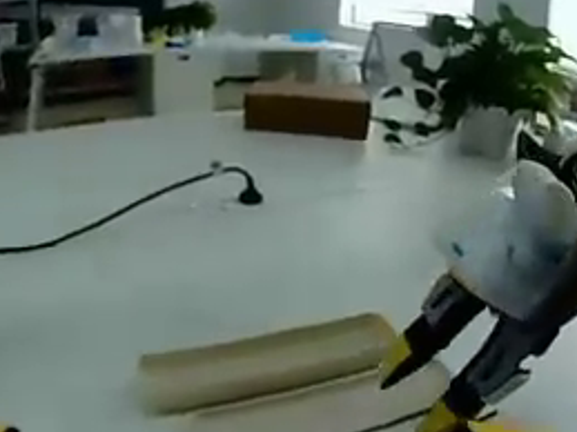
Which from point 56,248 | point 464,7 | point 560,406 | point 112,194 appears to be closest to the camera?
point 560,406

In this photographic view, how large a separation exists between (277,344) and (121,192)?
0.438 m

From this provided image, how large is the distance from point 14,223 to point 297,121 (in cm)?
64.3

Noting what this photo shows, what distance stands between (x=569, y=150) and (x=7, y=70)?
4.589 metres

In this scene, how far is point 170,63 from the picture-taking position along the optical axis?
3.211 metres

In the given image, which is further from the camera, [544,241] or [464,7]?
[464,7]

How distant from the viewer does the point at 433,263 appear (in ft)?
1.869

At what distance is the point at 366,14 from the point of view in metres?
3.758

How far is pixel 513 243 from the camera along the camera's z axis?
0.212 metres

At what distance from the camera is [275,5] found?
5.030 meters

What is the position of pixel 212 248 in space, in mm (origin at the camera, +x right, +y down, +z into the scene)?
(-96, 41, 590)

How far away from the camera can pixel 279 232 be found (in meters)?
0.628

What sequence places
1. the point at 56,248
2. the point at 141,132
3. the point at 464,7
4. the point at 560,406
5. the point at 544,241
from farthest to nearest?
the point at 464,7, the point at 141,132, the point at 56,248, the point at 560,406, the point at 544,241

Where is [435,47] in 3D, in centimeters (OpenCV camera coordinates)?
(32.1, -36.4, 94.5)

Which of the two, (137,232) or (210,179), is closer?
(137,232)

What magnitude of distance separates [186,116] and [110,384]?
34.90 inches

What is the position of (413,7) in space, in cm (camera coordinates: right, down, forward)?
(96.6, -159.0, 327.7)

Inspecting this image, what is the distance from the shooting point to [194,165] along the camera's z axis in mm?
848

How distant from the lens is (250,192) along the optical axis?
0.731m

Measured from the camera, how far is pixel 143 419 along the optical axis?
34.1 centimetres

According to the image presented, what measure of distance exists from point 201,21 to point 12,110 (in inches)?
82.59

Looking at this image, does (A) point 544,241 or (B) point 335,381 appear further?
(B) point 335,381

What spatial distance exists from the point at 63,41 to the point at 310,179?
3027 millimetres
